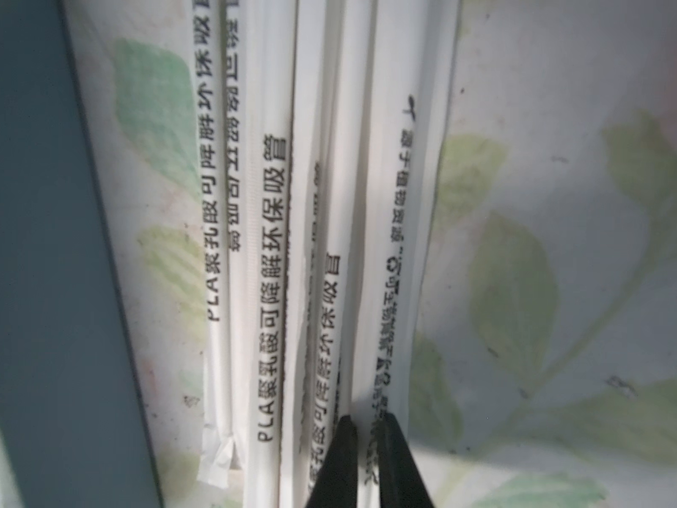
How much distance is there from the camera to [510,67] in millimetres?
73

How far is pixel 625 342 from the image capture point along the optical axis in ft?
0.256

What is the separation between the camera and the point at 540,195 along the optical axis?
0.077 m

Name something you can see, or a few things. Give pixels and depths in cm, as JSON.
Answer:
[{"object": "straws", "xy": [267, 264], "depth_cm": 8.6}, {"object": "flowered table", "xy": [610, 219], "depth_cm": 7.4}, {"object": "tray", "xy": [38, 264], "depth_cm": 8.7}]

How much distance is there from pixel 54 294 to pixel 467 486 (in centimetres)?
14.6

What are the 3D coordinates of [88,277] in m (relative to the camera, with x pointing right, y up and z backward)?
(-0.082, -0.007, -0.100)

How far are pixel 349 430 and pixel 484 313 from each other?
53 millimetres

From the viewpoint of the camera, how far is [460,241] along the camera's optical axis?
83mm

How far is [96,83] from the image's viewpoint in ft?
0.319

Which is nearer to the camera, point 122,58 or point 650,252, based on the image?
point 650,252

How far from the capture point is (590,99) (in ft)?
0.231

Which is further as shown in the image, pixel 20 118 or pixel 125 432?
pixel 125 432

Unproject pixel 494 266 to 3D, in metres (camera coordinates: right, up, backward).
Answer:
(0.047, -0.004, -0.082)

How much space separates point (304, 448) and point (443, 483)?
0.168 feet

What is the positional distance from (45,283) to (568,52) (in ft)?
0.510

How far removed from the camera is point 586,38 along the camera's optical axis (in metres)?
0.069

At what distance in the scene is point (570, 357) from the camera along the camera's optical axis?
0.082m
